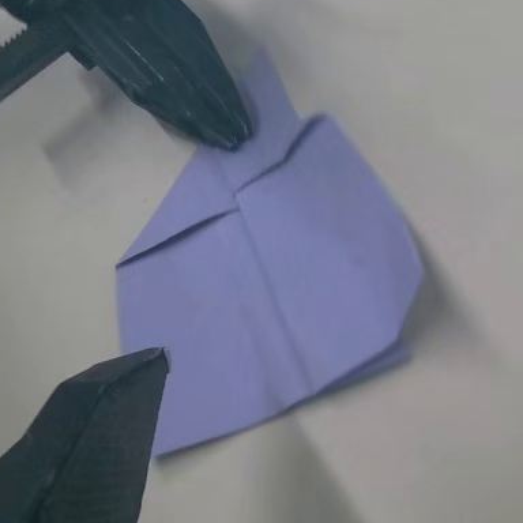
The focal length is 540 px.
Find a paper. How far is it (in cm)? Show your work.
Location: (271, 271)
Edges: (119, 298), (382, 187)
Size in pixels = sqrt((382 - 119)^2 + (298 - 187)^2) = 285 px
True size ≈ 9.1 cm
Depth = focal length * true size / size in pixels = 540 * 9.1 / 285 = 17.2 cm
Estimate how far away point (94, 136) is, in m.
0.209
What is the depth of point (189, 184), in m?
0.183
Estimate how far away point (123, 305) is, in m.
0.171
